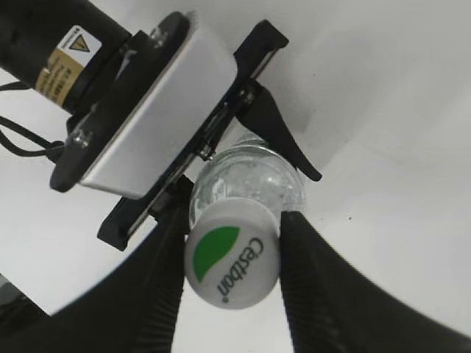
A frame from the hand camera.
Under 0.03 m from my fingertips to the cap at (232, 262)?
Yes
